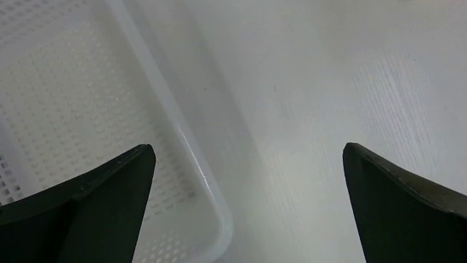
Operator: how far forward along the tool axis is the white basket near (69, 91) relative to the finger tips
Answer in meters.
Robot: about 0.200 meters
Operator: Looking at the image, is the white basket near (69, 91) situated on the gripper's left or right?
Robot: left
